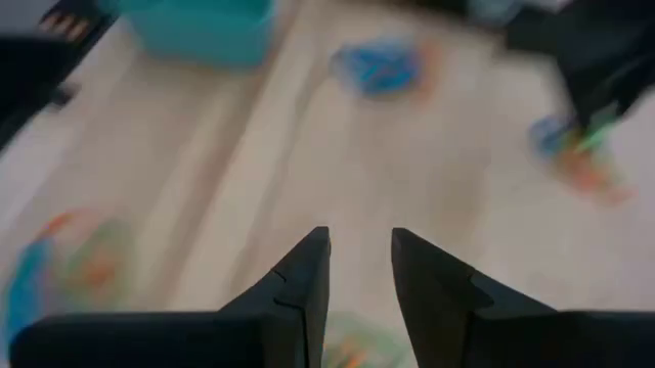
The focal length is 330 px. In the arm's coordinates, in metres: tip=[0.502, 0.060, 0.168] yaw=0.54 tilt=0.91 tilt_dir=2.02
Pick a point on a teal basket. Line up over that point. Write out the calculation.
Teal basket: at (215, 32)
Going straight down, the gripper lands at: (317, 322)
Gap right in the picture ~ -0.105 m
Gap up in the picture ~ 0.235 m
Picture right, in the arm's axes = (cos(yaw), sin(yaw)) = (cos(0.54), sin(0.54)) = (0.858, 0.514)
Picture up, in the arm's axes = (-sin(yaw), cos(yaw)) = (-0.514, 0.858)
Move = gap right * picture right + gap up * picture up = -0.105 * (0.858, 0.514) + 0.235 * (-0.514, 0.858) = (-0.211, 0.148) m
Goal = tip + move = (0.502, 0.060) + (-0.211, 0.148) = (0.291, 0.208) m
Length of the move = sqrt((-0.211)**2 + 0.148**2) = 0.258 m
Already lined up (within 0.02 m)? 0.258 >= 0.02, so no
